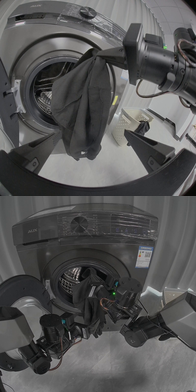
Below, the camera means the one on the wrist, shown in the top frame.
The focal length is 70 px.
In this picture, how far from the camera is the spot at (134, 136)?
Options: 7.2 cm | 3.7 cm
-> 7.2 cm
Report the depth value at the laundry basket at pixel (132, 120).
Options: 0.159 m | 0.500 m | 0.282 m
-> 0.500 m
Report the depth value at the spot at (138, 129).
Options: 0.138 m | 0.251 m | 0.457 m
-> 0.457 m
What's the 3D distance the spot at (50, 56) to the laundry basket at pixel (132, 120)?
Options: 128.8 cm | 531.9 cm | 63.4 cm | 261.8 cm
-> 63.4 cm
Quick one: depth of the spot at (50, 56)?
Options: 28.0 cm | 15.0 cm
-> 15.0 cm
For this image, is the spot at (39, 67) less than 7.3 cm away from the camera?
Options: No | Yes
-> No
